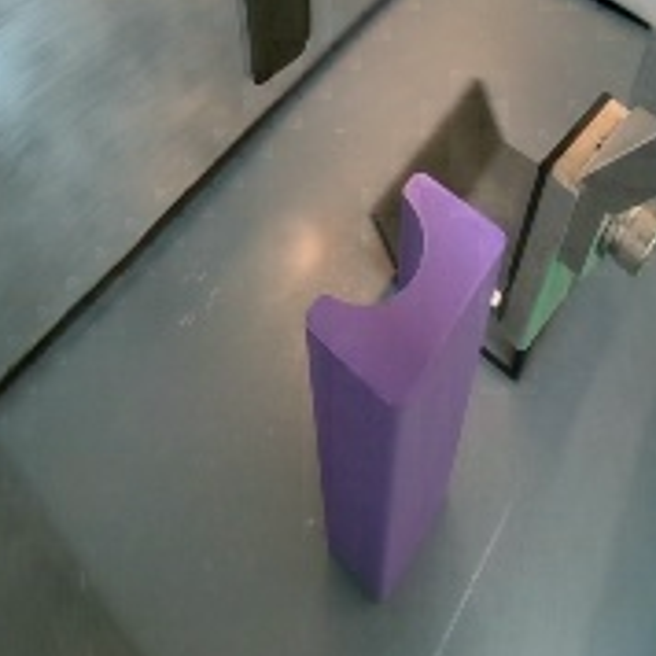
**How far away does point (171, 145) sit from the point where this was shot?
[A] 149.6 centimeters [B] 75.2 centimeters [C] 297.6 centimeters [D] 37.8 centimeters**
D

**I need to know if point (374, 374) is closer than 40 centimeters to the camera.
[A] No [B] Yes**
B

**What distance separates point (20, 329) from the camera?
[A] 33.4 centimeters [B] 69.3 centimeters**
A

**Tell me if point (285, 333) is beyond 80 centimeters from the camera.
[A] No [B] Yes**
A

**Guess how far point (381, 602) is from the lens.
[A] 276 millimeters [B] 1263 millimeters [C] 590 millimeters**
A

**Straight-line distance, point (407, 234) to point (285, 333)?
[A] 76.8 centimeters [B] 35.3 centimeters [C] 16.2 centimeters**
C

